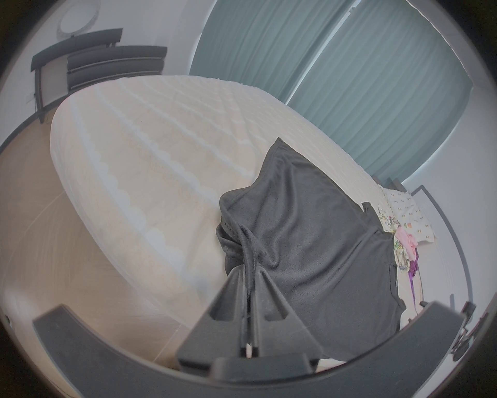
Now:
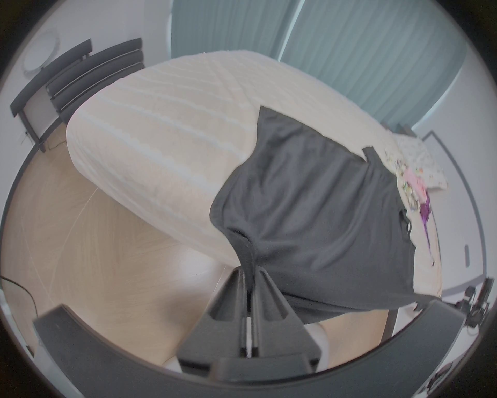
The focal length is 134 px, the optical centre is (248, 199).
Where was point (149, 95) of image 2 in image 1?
[142, 103]
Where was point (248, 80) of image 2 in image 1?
[254, 116]
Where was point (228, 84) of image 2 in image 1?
[231, 115]
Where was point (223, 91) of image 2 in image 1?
[223, 121]
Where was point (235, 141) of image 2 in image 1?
[219, 188]
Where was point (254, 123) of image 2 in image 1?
[250, 167]
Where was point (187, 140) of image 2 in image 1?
[156, 173]
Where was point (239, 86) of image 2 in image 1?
[242, 119]
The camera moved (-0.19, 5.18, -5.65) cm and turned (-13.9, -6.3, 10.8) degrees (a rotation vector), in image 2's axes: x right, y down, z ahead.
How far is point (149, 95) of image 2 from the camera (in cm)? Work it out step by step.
Same point in image 1: (142, 103)
Lens distortion: too large to triangulate
Depth by eye ≈ 24.4 cm
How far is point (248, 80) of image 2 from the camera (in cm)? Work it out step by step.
Same point in image 1: (254, 116)
Lens distortion: too large to triangulate
Depth by eye ≈ 38.4 cm
